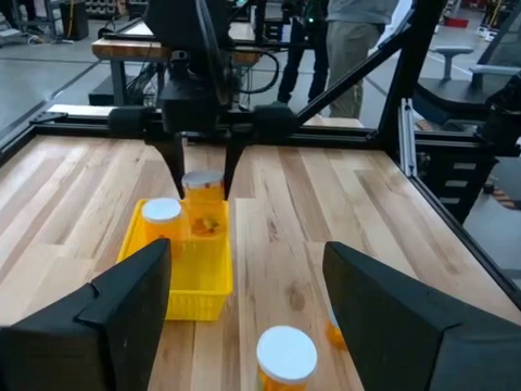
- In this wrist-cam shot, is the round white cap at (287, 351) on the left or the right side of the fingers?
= right
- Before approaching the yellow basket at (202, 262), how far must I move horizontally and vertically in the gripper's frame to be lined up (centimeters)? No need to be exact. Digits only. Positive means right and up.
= [-3, -17]
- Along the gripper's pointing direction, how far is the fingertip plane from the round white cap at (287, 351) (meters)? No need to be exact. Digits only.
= 0.11
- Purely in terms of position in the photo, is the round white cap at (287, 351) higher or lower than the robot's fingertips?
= lower
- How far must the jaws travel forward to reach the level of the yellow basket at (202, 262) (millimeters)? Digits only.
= 282
